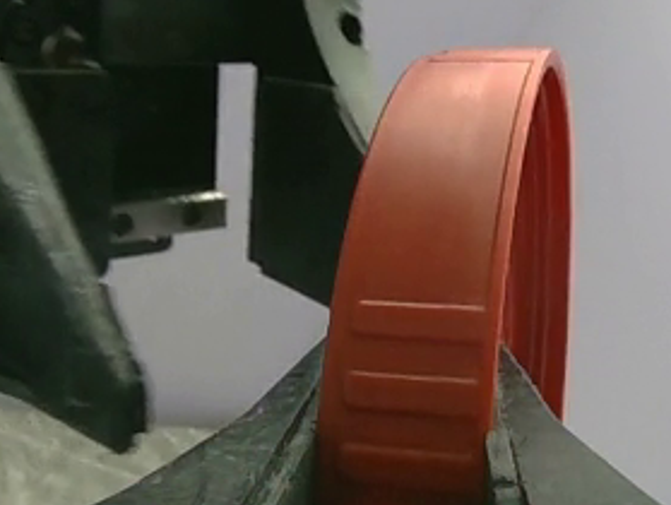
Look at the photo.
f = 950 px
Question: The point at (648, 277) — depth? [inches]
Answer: 30 inches.

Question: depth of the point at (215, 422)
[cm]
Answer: 107 centimeters.

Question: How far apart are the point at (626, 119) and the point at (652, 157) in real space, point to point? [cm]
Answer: 5 centimeters.

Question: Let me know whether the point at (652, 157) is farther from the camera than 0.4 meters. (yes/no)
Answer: Yes.

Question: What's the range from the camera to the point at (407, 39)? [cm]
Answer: 88 centimeters.

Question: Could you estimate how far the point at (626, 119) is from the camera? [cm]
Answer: 83 centimeters.

